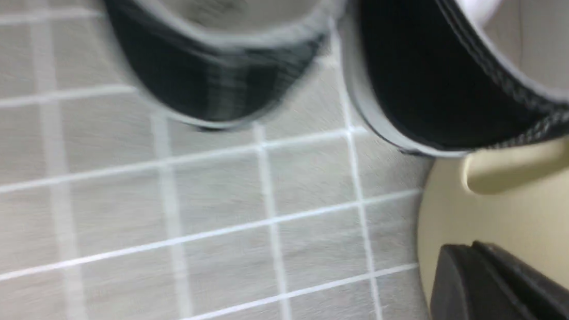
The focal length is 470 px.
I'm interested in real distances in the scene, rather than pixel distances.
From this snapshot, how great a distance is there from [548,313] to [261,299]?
164 mm

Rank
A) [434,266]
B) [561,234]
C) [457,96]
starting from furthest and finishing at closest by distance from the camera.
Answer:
[434,266], [561,234], [457,96]

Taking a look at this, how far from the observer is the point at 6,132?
0.22 metres

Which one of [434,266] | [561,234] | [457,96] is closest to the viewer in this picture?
[457,96]

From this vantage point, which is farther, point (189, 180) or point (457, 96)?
point (189, 180)

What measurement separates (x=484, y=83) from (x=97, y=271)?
19.0 centimetres

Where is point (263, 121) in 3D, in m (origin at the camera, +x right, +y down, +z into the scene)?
(-0.011, -0.020, 0.240)

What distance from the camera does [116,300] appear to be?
8.71 inches

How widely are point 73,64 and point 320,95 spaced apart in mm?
123

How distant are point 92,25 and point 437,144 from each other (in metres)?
0.18

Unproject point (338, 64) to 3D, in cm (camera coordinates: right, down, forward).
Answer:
(2.9, -5.1, 24.9)

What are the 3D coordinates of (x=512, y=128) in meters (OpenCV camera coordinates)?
(0.051, -0.007, 0.104)

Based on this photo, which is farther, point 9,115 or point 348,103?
point 348,103

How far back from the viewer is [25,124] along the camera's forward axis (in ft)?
0.72

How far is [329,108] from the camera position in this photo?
247mm

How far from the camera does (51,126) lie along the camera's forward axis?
22.1 cm

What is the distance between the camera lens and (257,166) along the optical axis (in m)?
0.24

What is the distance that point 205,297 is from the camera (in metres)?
0.23

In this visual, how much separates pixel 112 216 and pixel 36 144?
48 mm

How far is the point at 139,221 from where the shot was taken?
226 mm

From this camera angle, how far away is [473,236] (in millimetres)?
221

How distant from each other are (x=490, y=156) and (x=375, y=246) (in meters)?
0.07

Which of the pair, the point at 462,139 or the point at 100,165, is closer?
the point at 462,139
